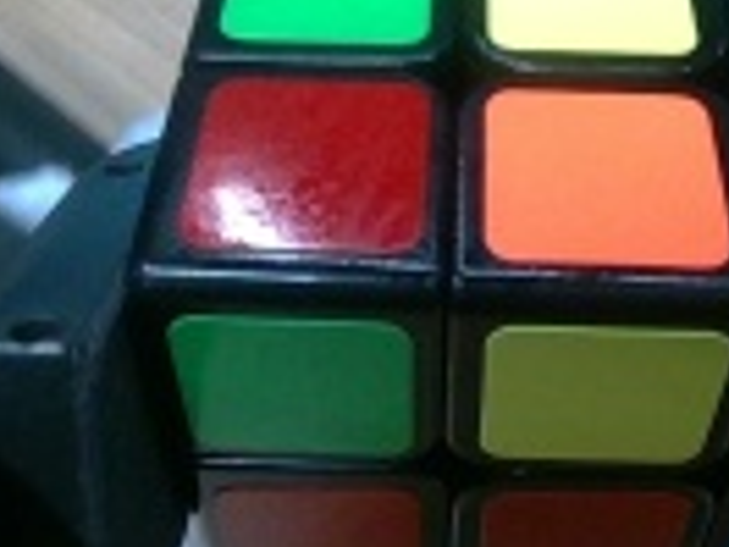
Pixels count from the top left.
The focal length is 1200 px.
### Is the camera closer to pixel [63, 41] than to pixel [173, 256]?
Nope

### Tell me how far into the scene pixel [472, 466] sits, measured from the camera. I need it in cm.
8 centimeters

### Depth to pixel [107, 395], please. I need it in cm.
7 centimeters

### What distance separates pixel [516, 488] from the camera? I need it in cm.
9 centimeters

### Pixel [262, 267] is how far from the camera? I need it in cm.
7 centimeters

